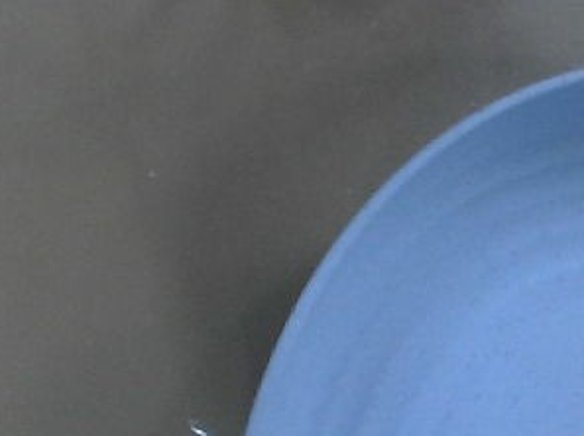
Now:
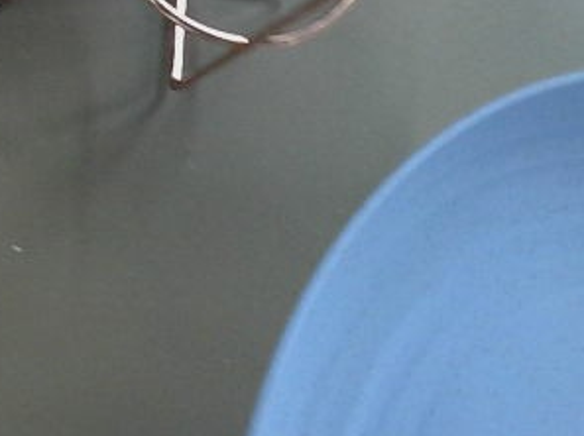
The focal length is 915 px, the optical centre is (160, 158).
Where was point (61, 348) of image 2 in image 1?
out of view
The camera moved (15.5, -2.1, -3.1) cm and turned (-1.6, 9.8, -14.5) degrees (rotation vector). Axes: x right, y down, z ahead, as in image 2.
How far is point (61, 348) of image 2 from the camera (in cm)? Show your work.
In image 1: out of view, so can't triangulate
Estimated depth: about 28.7 cm
